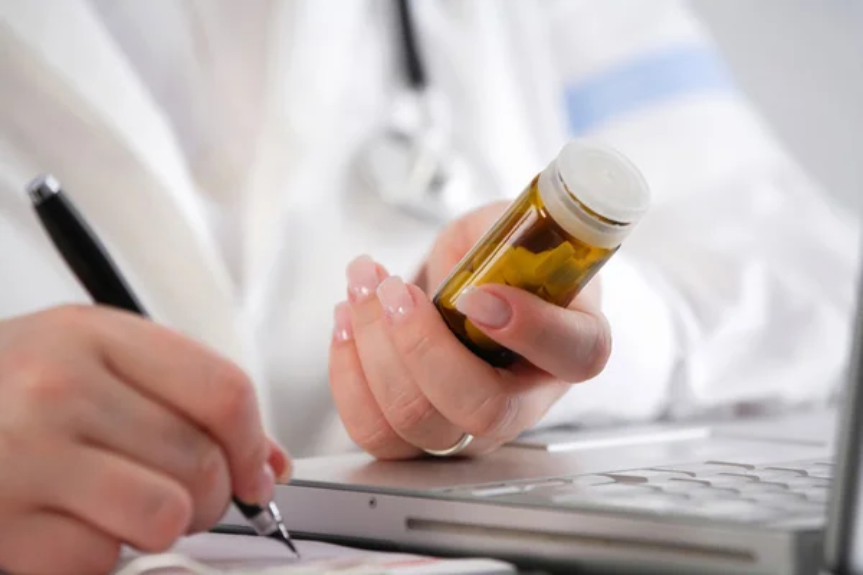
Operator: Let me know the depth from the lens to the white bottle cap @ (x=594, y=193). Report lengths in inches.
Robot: approx. 17.3 in
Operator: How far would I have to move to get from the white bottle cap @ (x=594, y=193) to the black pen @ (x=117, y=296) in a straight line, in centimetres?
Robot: approx. 13.6 cm
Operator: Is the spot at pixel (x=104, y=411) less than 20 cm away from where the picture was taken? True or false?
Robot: false
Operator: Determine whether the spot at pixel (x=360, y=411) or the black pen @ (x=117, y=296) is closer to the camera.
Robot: the black pen @ (x=117, y=296)
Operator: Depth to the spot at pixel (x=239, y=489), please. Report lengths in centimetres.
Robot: approx. 41.6 cm
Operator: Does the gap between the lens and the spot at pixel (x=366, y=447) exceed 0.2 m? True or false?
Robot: true
